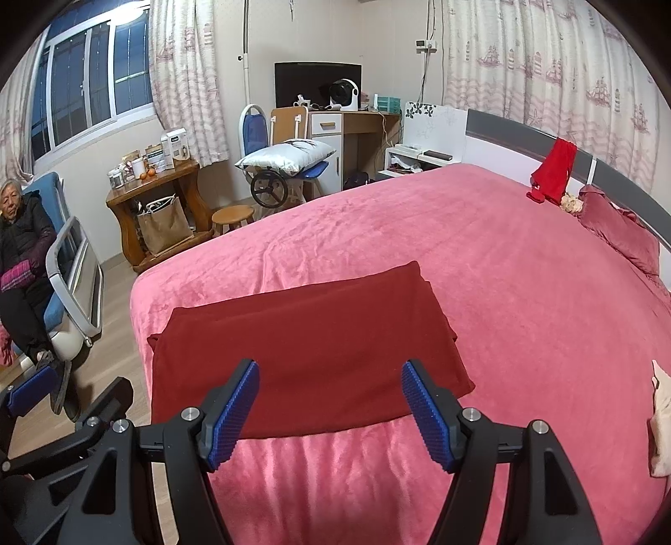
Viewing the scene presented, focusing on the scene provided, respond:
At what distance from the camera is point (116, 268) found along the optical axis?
1.339 m

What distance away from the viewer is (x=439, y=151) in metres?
1.577

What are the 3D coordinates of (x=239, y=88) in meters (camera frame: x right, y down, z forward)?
(-0.610, -1.383, 1.268)

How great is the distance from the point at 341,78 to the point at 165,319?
6.740ft

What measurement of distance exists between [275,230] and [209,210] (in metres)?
0.876

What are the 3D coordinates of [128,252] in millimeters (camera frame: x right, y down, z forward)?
(-1022, -205, 1016)

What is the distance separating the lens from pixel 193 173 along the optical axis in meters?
1.096

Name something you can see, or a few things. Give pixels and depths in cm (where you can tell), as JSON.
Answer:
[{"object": "red cloth", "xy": [554, 168]}, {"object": "pink bed", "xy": [524, 294], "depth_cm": 41.9}, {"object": "desk", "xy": [348, 138]}, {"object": "dark red garment", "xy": [306, 348], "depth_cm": 32.9}]

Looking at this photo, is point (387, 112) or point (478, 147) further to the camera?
point (387, 112)

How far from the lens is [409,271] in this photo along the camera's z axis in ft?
1.324

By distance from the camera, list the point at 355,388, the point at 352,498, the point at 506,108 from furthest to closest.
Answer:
the point at 506,108 > the point at 355,388 > the point at 352,498

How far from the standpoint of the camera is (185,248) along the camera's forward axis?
1238mm

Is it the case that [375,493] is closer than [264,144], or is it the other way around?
[375,493]

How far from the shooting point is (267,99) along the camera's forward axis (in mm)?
1465

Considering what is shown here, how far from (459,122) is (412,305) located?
1.739 meters

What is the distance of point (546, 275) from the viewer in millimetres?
470

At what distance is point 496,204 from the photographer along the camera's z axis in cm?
80.6

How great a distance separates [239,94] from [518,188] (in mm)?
1845
